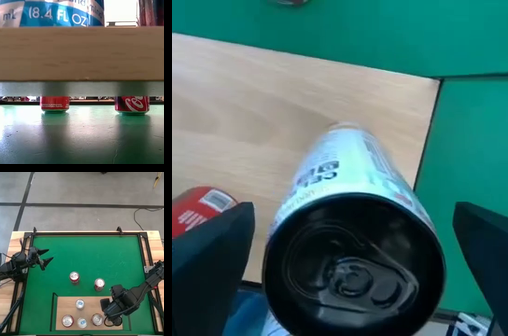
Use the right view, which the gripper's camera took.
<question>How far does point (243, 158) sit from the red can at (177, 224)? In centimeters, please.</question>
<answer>About 7.2 centimeters.</answer>
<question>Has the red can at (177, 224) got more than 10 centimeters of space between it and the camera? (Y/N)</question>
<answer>Y.</answer>
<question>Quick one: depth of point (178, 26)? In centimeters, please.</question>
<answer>About 24.6 centimeters.</answer>
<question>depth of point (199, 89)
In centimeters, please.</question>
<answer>About 21.6 centimeters.</answer>
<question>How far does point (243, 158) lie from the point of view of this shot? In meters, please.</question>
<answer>About 0.229 meters.</answer>
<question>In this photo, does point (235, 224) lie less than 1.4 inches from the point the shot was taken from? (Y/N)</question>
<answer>N.</answer>
